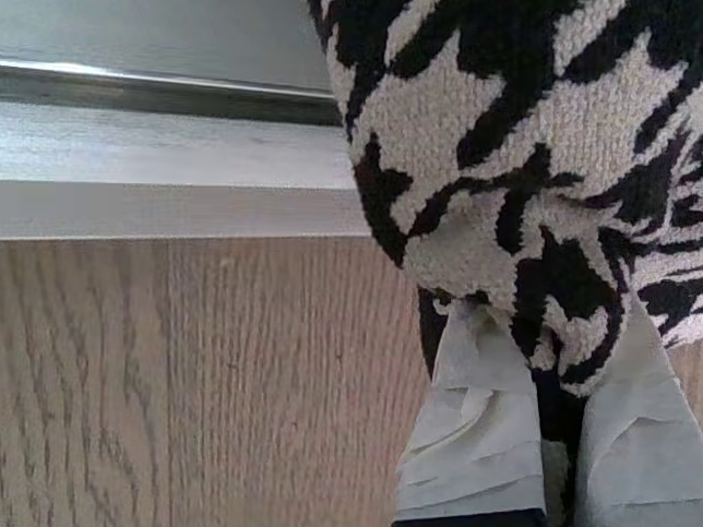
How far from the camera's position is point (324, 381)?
0.283 meters

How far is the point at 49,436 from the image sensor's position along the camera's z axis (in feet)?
0.803

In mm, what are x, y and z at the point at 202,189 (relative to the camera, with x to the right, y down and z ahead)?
(-36, -18, 190)

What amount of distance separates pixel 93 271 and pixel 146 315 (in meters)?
0.022

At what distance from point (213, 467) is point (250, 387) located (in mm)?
32

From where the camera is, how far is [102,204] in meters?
0.183

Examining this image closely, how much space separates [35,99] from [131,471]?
140 millimetres

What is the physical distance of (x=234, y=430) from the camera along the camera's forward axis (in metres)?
0.271

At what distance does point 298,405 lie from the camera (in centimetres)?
28.0

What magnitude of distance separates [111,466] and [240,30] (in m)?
0.155

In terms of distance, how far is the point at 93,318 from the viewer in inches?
9.59

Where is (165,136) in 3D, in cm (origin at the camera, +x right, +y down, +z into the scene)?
(-4.3, -3.0, 18.2)

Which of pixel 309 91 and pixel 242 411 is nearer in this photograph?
pixel 309 91

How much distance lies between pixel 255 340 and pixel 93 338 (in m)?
0.053

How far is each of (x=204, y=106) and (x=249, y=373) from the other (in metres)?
0.117

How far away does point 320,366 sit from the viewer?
281 millimetres

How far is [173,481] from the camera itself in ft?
0.868

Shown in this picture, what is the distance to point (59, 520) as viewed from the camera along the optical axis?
0.823ft

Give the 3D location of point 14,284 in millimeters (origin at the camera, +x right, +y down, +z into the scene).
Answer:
(-99, 7, 233)
